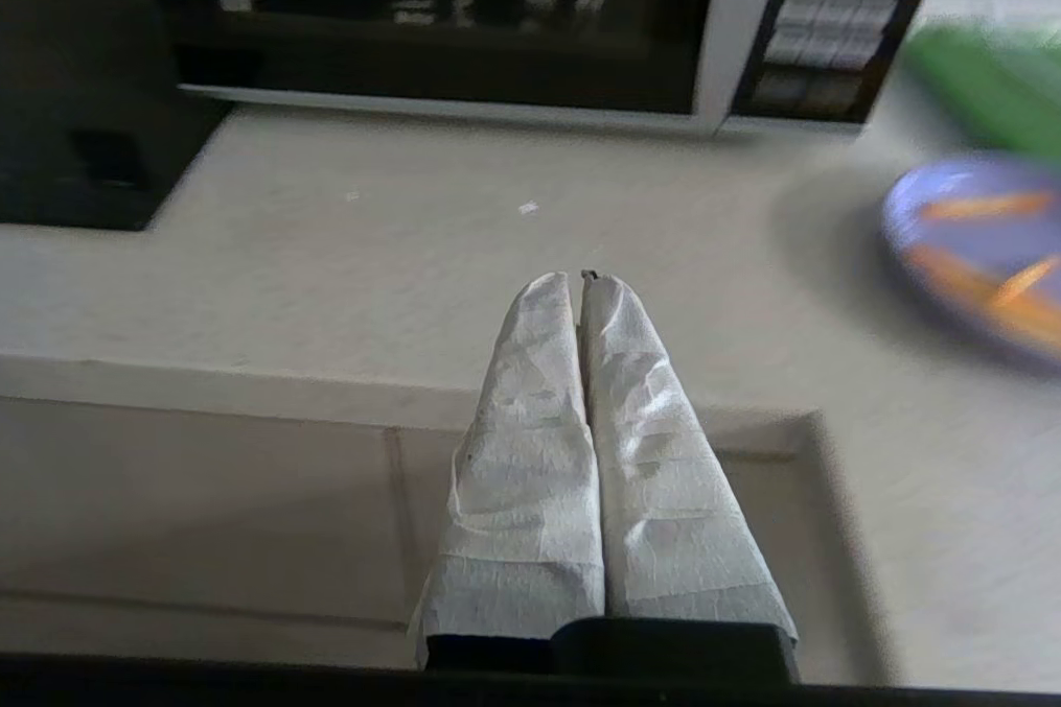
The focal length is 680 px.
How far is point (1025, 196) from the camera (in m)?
0.448
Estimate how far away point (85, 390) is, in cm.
35.7
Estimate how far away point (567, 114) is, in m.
0.483
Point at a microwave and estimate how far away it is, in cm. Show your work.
Location: (701, 45)
Edges: (170, 45), (899, 45)
Apparent size = 899 − 170 = 729 px
Physical size ≈ 48.2 cm
Depth = focal length × physical size / apparent size = 680 × 48.2 / 729 = 45.0 cm
